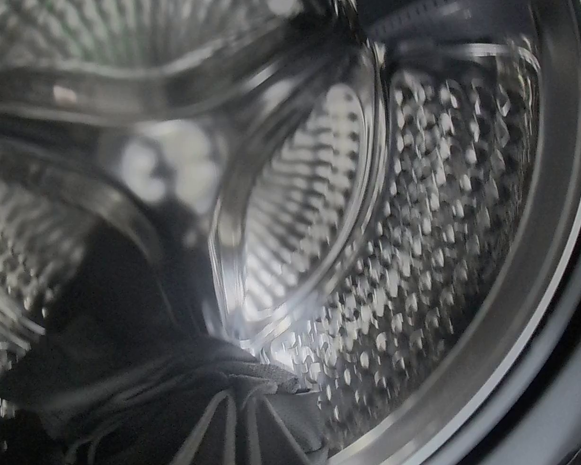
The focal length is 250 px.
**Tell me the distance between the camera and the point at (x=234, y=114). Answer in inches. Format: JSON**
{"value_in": 8}

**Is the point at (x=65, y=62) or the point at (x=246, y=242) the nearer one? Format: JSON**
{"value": "point at (x=65, y=62)"}

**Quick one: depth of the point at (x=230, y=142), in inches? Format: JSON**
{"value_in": 8}

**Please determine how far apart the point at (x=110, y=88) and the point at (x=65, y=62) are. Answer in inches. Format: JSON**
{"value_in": 2}

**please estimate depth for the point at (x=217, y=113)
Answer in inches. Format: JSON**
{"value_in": 8}

